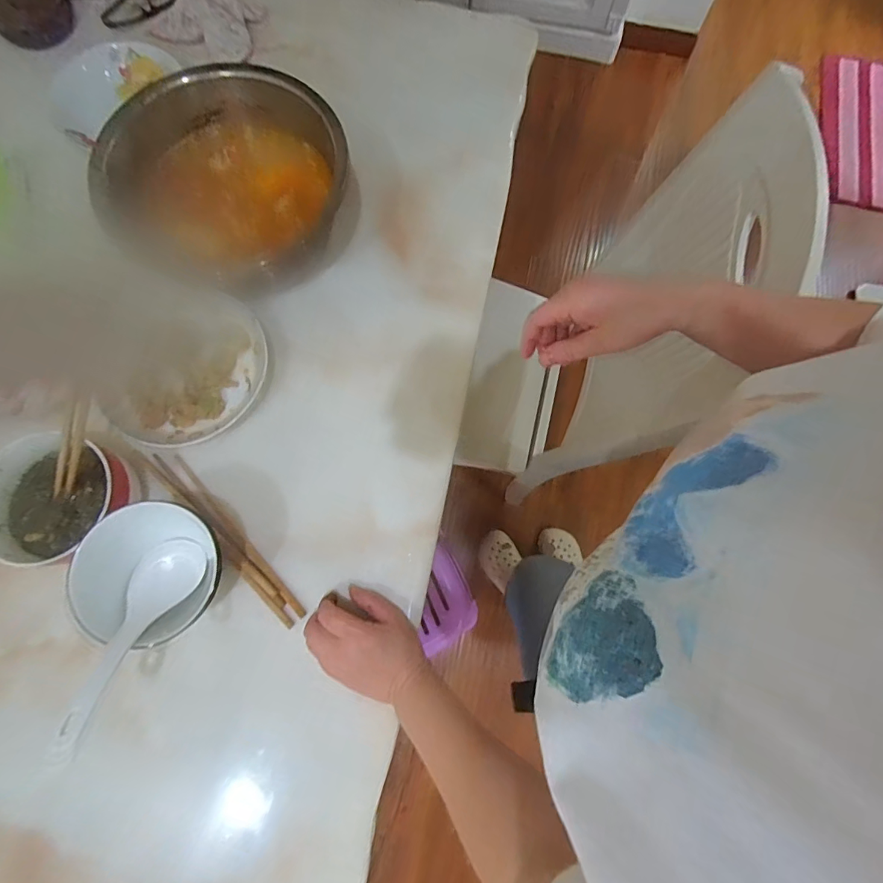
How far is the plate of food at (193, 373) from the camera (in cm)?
55.2
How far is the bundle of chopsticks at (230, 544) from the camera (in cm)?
50.9
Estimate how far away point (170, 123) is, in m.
0.507
